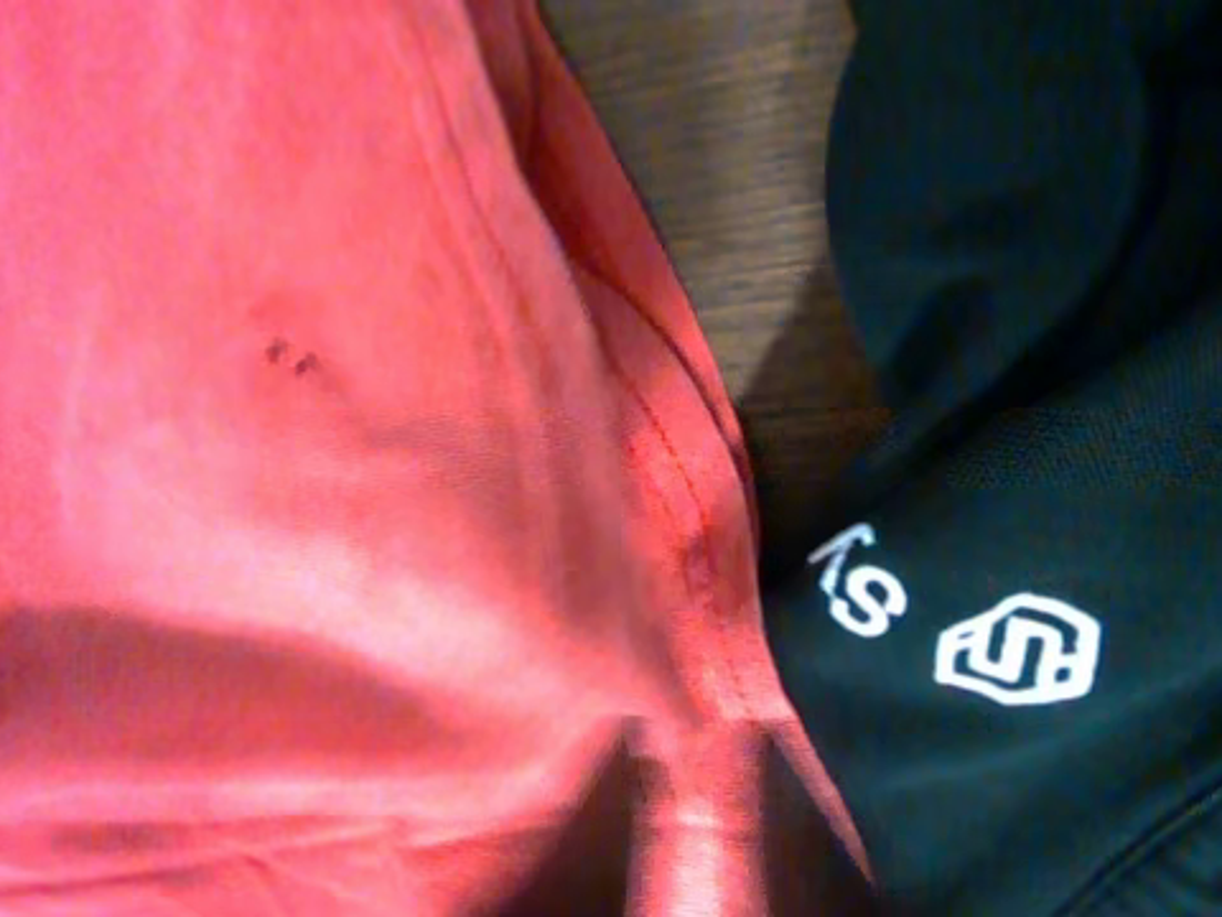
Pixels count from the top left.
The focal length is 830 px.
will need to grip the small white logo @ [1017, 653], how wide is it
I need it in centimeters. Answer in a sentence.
The small white logo @ [1017, 653] has a width of 2 cm.
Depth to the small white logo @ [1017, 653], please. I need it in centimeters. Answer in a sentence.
Relative to the camera, the small white logo @ [1017, 653] sits at a depth of 12 cm.
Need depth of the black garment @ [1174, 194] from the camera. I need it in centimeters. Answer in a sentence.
The z-distance from the camera to the black garment @ [1174, 194] is 10 cm.
